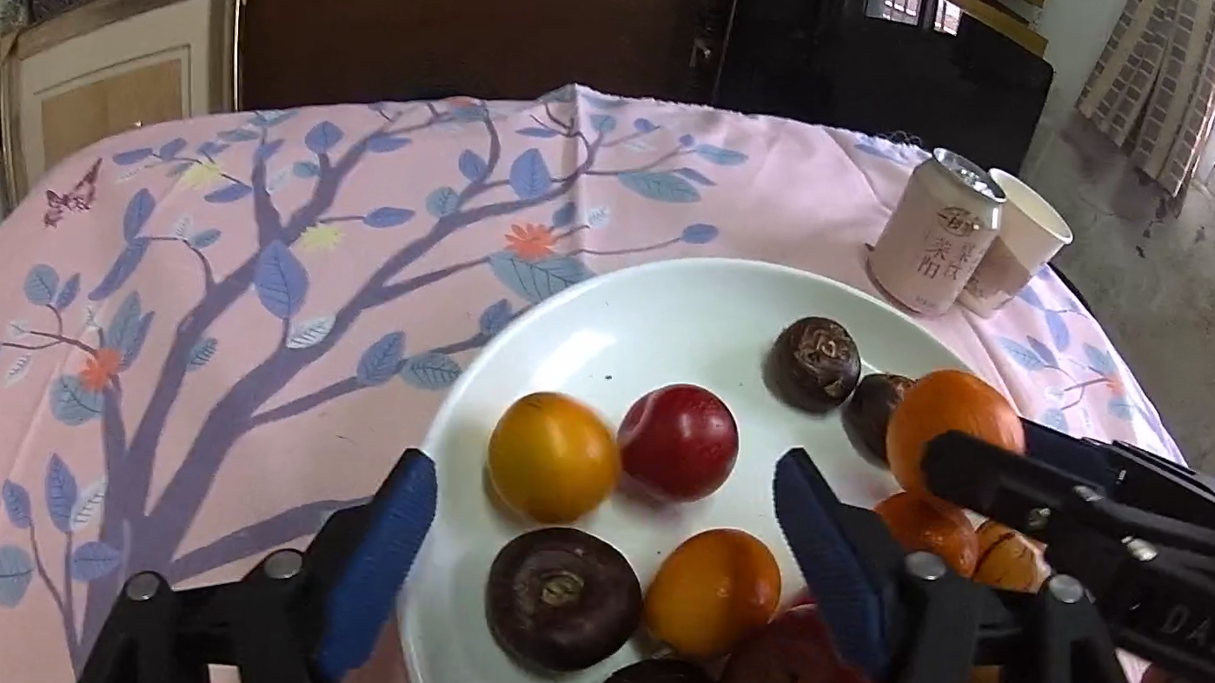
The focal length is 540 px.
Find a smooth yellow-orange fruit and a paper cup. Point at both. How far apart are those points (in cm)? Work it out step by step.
Smooth yellow-orange fruit: pixel (551, 455), depth ≈ 14.4 cm
Paper cup: pixel (1034, 232), depth ≈ 24.9 cm
Difference across the image ≈ 29.6 cm
Depth difference = 24.9 − 14.4 = 10.5 cm
Distance = √(difference across the image² + depth difference²) = √(29.6² + 10.5²) = 31.4 cm
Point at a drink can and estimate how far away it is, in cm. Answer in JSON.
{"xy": [947, 216], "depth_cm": 25.2}
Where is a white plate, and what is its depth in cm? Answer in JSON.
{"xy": [623, 334], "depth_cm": 20.9}
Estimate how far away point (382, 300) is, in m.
0.222
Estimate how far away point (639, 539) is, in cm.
16.4
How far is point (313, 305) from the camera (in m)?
0.211
